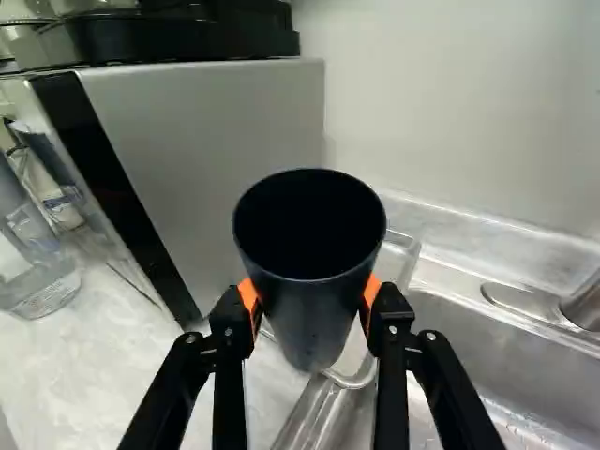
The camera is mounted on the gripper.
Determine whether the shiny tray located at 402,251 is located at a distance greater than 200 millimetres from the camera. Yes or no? yes
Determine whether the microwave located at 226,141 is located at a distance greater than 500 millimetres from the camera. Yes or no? no
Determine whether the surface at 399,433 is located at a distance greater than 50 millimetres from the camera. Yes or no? yes
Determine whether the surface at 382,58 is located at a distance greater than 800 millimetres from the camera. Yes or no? no
